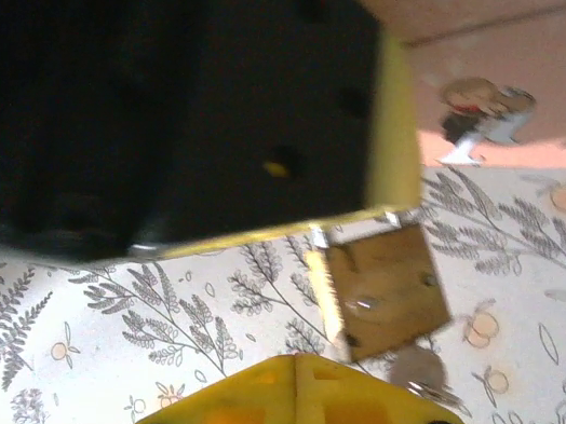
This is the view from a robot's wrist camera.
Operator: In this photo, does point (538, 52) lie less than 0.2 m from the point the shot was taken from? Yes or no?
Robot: Yes.
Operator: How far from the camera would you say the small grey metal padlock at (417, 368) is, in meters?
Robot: Approximately 0.095 m.
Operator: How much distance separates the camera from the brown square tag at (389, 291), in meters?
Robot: Approximately 0.092 m.
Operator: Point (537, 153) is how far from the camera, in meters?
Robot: Approximately 0.129 m.
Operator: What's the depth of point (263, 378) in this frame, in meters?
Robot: Approximately 0.079 m.
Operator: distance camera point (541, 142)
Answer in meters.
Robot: Approximately 0.124 m.
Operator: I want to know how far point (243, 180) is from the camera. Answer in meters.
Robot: Approximately 0.059 m.
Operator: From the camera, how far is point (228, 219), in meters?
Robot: Approximately 0.058 m.
